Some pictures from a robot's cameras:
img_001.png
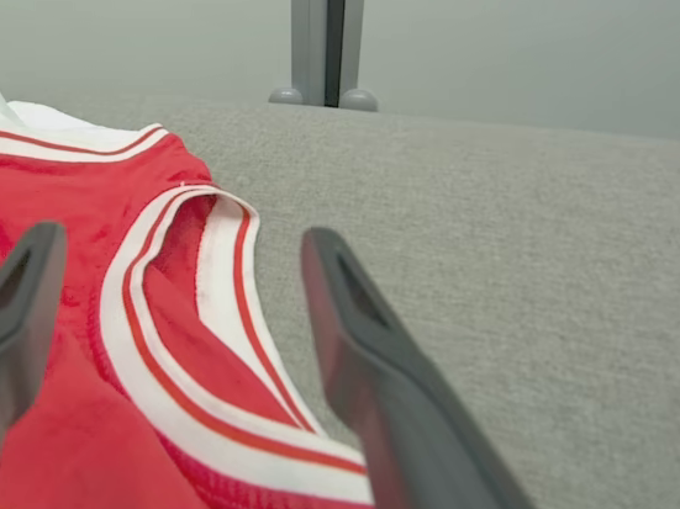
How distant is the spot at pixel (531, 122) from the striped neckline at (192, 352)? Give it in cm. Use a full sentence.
The striped neckline at (192, 352) and the spot at pixel (531, 122) are 56.1 centimetres apart.

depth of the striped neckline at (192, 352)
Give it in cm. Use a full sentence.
Measured from the camera, the striped neckline at (192, 352) is 17.7 centimetres away.

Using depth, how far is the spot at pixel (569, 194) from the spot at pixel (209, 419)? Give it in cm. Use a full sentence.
The spot at pixel (569, 194) and the spot at pixel (209, 419) are 19.9 centimetres apart.

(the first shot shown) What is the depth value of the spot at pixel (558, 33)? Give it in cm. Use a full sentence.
The distance from the camera to the spot at pixel (558, 33) is 60.5 centimetres.

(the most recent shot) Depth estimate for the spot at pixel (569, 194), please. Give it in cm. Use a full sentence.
The spot at pixel (569, 194) has a depth from the camera of 28.9 centimetres.

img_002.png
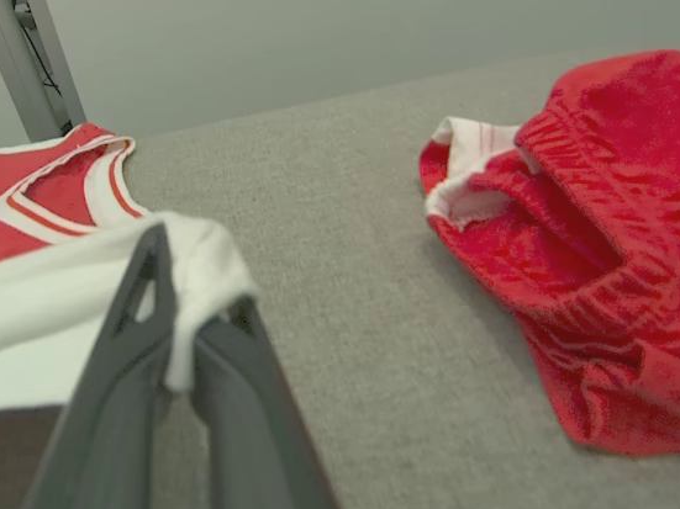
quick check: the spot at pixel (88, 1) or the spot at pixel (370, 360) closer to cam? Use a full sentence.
Of the spot at pixel (88, 1) and the spot at pixel (370, 360), the one in front from the camera's view is the spot at pixel (370, 360).

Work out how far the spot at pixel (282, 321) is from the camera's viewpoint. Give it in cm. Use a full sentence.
Looking through the camera, the spot at pixel (282, 321) is about 21.4 centimetres away.

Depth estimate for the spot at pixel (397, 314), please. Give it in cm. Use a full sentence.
The camera sees the spot at pixel (397, 314) at a depth of 21.4 centimetres.

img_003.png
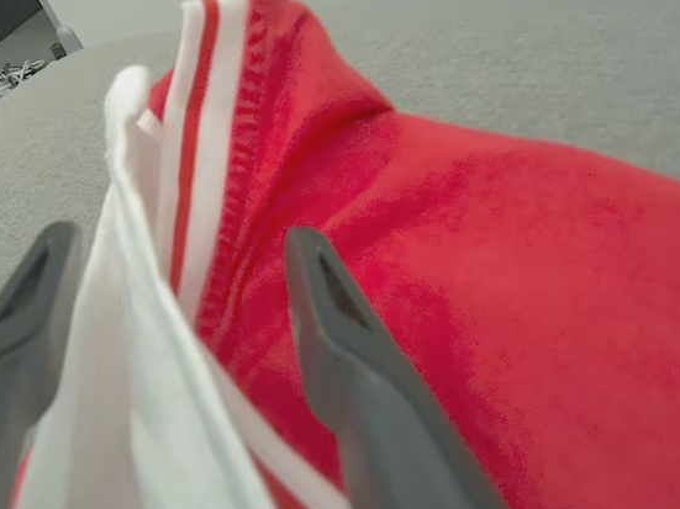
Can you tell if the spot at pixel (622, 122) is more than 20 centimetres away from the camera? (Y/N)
Y.

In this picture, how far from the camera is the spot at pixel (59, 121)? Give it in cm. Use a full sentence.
The estimated depth of the spot at pixel (59, 121) from the camera is 37.7 centimetres.

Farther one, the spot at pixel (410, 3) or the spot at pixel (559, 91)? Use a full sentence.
Of the spot at pixel (410, 3) and the spot at pixel (559, 91), the one farther from the camera is the spot at pixel (410, 3).

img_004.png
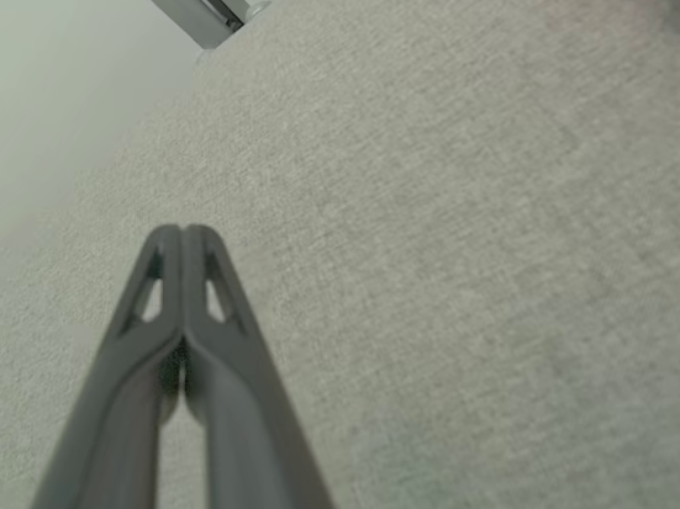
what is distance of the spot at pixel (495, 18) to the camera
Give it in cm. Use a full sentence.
Relative to the camera, the spot at pixel (495, 18) sits at a depth of 21.2 centimetres.

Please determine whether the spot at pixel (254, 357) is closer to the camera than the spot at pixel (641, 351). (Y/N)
Y.

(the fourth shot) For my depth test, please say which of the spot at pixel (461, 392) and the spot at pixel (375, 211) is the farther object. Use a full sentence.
Between the spot at pixel (375, 211) and the spot at pixel (461, 392), the one that lies farther from the camera is the spot at pixel (375, 211).

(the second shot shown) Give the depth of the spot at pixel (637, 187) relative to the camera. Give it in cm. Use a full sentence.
In camera coordinates, the spot at pixel (637, 187) has a depth of 20.6 centimetres.

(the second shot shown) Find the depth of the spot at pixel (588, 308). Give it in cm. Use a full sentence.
The camera is separated from the spot at pixel (588, 308) by 16.4 centimetres.

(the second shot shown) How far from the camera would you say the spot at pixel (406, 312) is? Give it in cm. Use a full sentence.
Seen from the camera, the spot at pixel (406, 312) lies at a depth of 21.5 centimetres.

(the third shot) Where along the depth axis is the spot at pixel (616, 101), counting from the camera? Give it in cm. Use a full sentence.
Relative to the camera, the spot at pixel (616, 101) sits at a depth of 26.7 centimetres.

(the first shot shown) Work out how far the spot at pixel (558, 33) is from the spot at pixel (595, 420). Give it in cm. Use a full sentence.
From the spot at pixel (558, 33) to the spot at pixel (595, 420) it is 50.2 centimetres.

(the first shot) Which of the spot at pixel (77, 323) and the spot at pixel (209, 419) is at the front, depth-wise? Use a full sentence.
From the camera's viewpoint, the closer of the spot at pixel (77, 323) and the spot at pixel (209, 419) is the spot at pixel (209, 419).

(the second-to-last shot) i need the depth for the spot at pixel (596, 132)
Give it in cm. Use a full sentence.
Measured from the camera, the spot at pixel (596, 132) is 24.9 centimetres away.

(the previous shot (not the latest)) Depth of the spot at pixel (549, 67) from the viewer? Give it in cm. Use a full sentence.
Relative to the camera, the spot at pixel (549, 67) sits at a depth of 30.1 centimetres.

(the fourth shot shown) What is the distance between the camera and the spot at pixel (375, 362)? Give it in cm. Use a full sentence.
Looking through the camera, the spot at pixel (375, 362) is about 17.0 centimetres away.

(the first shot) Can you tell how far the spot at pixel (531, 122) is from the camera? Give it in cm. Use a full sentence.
The range from the camera to the spot at pixel (531, 122) is 66.1 centimetres.

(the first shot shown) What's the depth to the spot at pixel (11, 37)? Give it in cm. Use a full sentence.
The spot at pixel (11, 37) has a depth from the camera of 67.4 centimetres.

